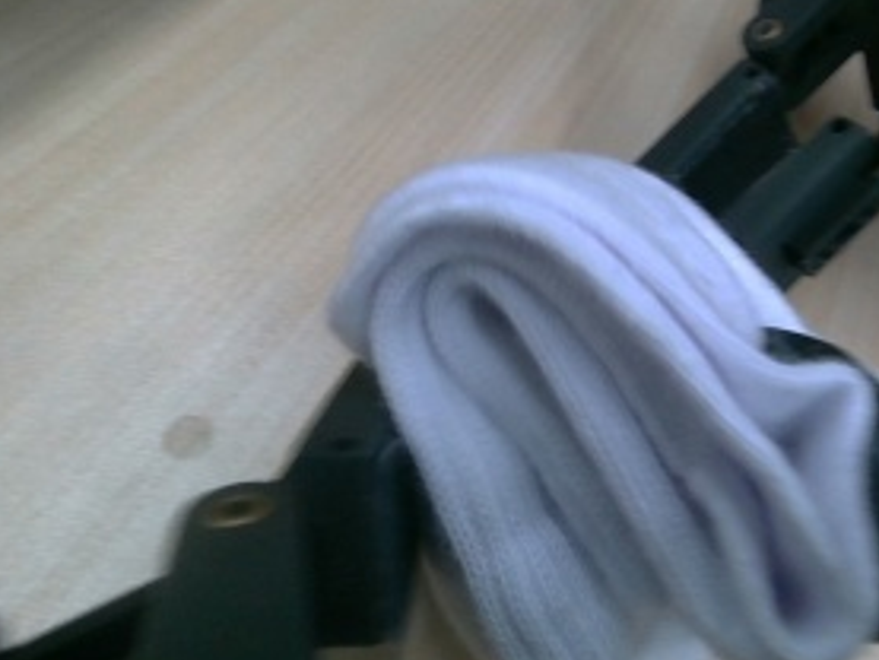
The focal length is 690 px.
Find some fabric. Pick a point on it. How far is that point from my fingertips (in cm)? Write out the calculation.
Where the fingertips would meet: at (589, 385), depth ~ 11.4 cm
Fabric: at (639, 458), depth ~ 7.3 cm
Ahead = object depth - fingertip depth = 7.3 - 11.4 = -4.1 cm
Right of the fingertips ~ 0.2 cm
Down from the fingertips ~ 0.5 cm
Total distance = sqrt(ahead**2 + right**2 + down**2) = sqrt((-4.1)**2 + 0.2**2 + 0.5**2) = 4.1 cm
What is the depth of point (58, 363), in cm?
9.4
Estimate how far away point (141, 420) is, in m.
0.095
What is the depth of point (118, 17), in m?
0.125
